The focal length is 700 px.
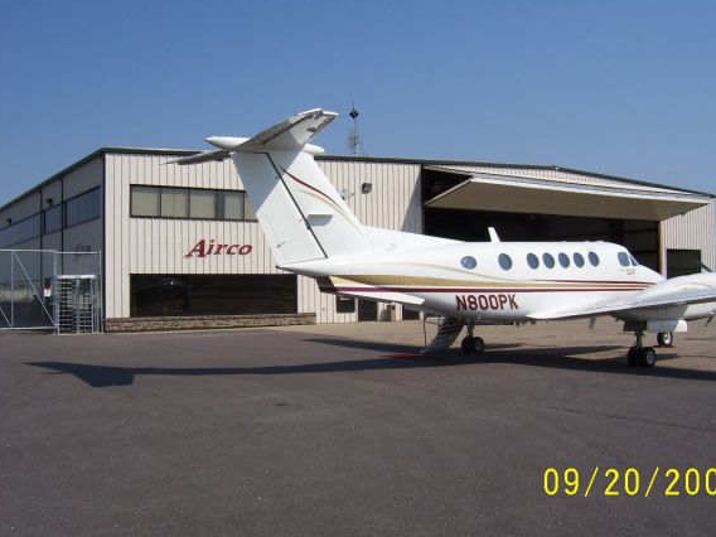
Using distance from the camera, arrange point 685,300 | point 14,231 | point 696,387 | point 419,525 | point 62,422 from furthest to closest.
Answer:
point 14,231, point 685,300, point 696,387, point 62,422, point 419,525

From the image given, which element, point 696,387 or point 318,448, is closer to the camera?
point 318,448

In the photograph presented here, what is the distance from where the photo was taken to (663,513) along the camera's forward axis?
545 cm

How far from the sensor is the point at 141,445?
785 cm

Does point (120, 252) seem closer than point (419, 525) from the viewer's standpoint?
No

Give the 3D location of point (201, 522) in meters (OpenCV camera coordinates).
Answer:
(-1.19, 1.92, 5.31)

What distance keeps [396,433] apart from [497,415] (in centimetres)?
173

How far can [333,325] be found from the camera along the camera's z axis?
32304mm

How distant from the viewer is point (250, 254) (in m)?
32.0

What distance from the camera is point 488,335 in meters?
24.8

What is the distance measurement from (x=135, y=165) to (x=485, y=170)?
58.3 ft

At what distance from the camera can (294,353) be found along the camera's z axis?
18.7 meters

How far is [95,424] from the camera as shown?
29.7 ft

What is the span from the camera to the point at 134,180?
29769 mm

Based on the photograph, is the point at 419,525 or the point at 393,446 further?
the point at 393,446

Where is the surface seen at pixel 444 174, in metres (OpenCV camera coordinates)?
(4.35, -4.73, 34.97)

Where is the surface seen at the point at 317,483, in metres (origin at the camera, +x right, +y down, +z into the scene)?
(-0.37, 1.94, 6.33)

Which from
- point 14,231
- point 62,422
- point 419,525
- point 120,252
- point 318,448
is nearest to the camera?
point 419,525

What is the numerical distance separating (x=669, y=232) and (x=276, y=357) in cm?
3382

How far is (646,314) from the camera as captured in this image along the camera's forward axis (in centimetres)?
1565

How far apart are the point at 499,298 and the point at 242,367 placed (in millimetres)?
5956

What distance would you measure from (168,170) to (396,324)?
40.7 feet

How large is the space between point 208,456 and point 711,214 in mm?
45398
